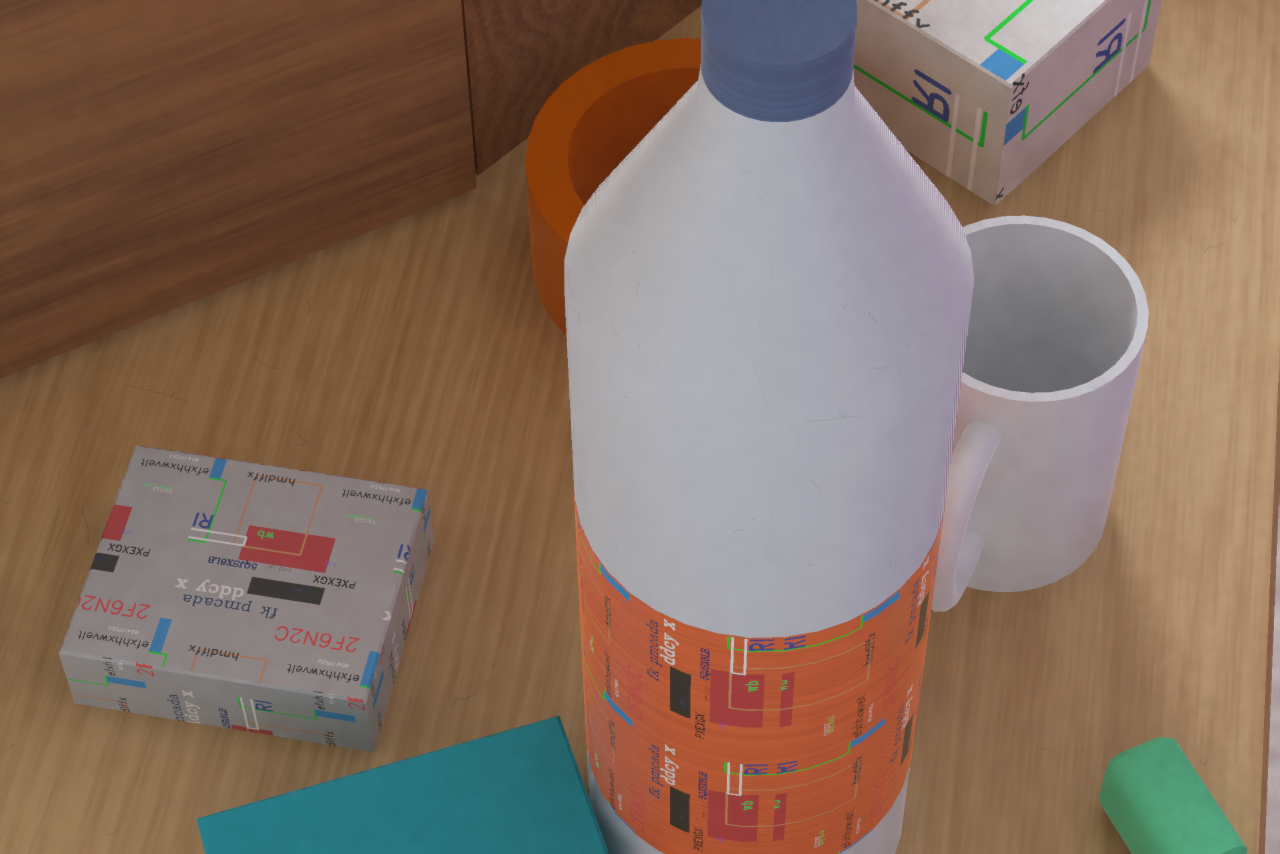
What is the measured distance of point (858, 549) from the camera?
2.047 ft

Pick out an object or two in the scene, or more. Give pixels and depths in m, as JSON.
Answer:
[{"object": "bottle", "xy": [761, 450], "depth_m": 0.586}, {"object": "box", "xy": [250, 598], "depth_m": 0.803}]

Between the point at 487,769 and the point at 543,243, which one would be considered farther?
the point at 543,243

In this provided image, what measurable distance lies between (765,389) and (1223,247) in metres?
0.377

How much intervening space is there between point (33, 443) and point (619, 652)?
27.0 cm

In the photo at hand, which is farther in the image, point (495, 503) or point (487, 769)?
point (495, 503)

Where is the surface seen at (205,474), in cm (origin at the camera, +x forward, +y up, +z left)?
(82.9, -1.4, 12.7)

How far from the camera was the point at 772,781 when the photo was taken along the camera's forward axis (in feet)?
2.286

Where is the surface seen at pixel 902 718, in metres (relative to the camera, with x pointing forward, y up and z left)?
(0.711, -0.073, -0.066)

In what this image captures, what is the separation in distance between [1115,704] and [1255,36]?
27.6 centimetres

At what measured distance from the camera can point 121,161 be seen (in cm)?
84.0

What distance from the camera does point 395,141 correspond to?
892mm

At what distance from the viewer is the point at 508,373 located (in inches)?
34.89

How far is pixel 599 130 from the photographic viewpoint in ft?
2.961

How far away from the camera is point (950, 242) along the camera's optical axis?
59.8 centimetres

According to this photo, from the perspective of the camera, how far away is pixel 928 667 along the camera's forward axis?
0.820 metres

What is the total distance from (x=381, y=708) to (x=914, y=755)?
5.98 inches

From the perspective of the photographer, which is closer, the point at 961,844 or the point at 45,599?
the point at 961,844
